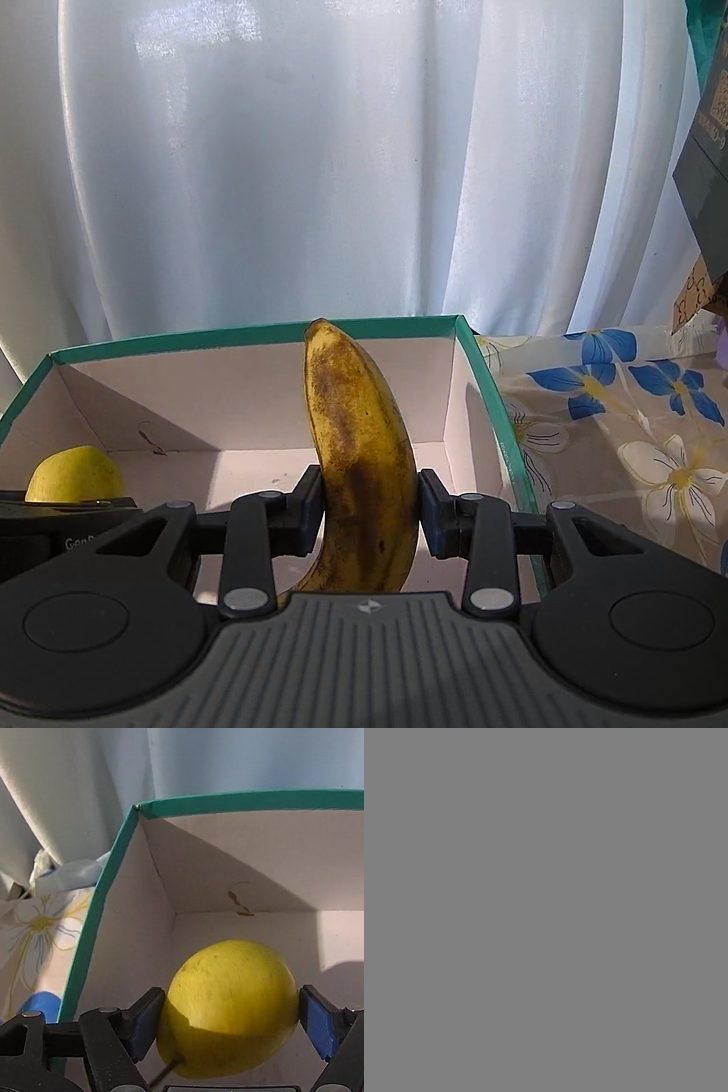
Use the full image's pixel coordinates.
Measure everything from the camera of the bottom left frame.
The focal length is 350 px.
width across the yellow pear at (229,1010) (centimetres) ... 5.1
the yellow pear at (229,1010) / the teal-rimmed cardboard box at (322,798) distance (centimetres) ... 12.6
shallower of the teal-rimmed cardboard box at (322,798) and the yellow pear at (229,1010) ... yellow pear
